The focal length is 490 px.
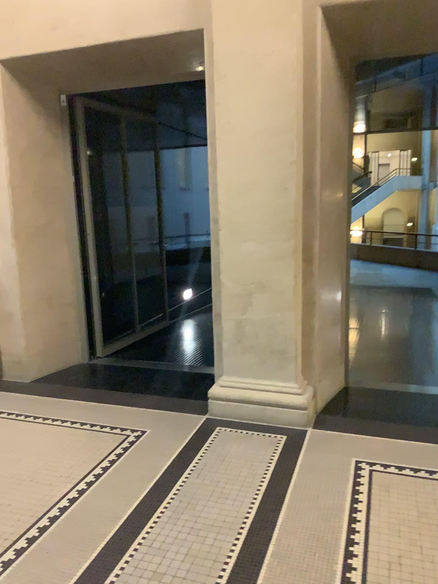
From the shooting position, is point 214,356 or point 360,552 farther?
point 214,356

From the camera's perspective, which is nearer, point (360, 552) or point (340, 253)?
point (360, 552)

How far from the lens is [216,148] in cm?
324

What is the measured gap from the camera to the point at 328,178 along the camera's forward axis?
343cm

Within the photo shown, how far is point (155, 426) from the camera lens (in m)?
3.33

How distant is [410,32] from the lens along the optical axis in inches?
128

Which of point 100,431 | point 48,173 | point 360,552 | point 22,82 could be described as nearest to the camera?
point 360,552

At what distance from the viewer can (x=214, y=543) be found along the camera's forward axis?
2176 millimetres

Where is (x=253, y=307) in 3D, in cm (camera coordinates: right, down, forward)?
(24, 16, 336)

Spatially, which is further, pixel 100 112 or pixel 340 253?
pixel 100 112

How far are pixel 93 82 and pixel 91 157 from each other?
0.68 metres

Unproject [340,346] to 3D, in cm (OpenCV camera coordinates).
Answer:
(95, 48, 377)

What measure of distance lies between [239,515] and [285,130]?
7.40 ft

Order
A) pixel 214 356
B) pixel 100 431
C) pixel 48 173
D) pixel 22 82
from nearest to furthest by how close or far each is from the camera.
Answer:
pixel 100 431 < pixel 214 356 < pixel 22 82 < pixel 48 173

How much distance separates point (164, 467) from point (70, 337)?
2.26m

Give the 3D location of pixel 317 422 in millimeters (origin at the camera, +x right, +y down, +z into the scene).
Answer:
(672, 926, 3295)

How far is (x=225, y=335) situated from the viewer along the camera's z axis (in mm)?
3459

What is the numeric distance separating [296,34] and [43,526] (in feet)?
10.1

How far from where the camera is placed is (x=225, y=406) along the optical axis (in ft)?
11.3

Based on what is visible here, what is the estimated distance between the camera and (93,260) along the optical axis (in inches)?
184

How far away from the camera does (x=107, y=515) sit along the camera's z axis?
2379 millimetres

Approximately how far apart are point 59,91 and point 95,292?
6.05 ft

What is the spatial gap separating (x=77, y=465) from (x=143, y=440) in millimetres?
451
